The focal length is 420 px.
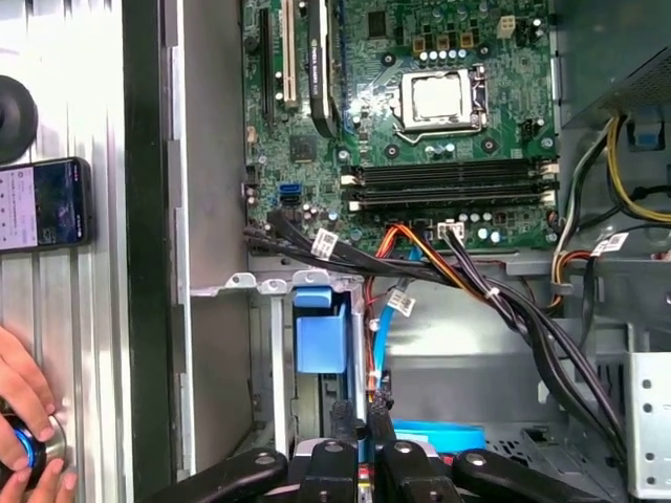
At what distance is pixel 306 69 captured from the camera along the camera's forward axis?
0.34 metres

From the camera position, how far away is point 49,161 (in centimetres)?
37.3

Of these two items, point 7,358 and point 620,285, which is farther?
point 7,358

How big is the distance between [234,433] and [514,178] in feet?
0.92

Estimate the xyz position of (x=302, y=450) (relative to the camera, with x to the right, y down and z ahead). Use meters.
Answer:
(-0.010, 0.056, 0.120)

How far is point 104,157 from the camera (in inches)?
15.01

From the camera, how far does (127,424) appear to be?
1.231 ft

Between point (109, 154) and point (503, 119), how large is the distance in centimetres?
34.6

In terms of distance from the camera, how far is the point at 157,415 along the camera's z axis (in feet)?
0.61

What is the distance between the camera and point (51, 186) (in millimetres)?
371

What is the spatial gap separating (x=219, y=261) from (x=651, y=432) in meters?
0.25

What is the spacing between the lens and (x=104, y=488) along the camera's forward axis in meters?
0.38

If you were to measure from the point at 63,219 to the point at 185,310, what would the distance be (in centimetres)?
25.6

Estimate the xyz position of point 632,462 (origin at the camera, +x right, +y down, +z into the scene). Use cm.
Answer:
(12.6, 8.8, 17.5)

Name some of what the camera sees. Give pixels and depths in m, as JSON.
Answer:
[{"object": "blue-framed silver disk", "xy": [435, 432], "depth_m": 0.302}]

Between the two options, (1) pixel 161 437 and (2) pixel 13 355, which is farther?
(2) pixel 13 355

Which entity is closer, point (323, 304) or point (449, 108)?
point (323, 304)

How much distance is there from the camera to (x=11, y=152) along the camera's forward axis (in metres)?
0.39
